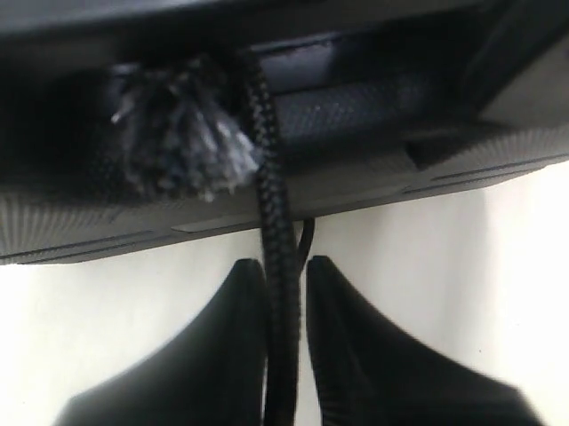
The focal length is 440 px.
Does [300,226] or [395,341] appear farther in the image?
[300,226]

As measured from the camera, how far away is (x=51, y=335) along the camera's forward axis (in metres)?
0.256

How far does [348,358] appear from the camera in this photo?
6.7 cm

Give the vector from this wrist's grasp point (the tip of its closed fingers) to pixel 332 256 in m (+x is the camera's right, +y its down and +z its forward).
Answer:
(0.029, 0.008, 0.153)

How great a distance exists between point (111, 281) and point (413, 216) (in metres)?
0.192

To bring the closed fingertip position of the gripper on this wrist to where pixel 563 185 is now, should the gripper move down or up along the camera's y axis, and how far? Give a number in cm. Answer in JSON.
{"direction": "up", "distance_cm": 3.7}

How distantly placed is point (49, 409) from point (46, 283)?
0.229ft

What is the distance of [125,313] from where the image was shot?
0.260 metres

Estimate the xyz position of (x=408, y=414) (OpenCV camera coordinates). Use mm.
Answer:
(14, 25, 50)

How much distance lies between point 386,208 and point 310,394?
0.120 metres

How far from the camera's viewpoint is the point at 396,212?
281 millimetres

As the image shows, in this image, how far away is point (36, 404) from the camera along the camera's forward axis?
0.805 ft

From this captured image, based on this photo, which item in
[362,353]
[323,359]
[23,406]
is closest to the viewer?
[362,353]

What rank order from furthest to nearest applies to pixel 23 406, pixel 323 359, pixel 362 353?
pixel 23 406 > pixel 323 359 > pixel 362 353

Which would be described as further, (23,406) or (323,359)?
(23,406)

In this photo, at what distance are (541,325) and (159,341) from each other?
22.7 cm

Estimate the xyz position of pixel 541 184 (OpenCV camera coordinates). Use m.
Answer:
(0.170, -0.006, 0.290)

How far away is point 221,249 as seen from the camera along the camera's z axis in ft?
0.891

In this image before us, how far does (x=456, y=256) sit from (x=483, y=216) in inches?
1.29

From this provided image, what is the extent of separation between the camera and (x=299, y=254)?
27.0cm

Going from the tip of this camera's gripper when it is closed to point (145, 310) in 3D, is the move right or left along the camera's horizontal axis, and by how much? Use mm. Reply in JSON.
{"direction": "left", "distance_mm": 83}

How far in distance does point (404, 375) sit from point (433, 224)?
23.4 cm

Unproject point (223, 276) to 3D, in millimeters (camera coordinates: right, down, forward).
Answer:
(-36, 51, 267)

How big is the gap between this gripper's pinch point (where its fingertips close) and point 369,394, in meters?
0.066

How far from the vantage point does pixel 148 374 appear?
0.064 m

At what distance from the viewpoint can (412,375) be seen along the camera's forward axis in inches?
2.40
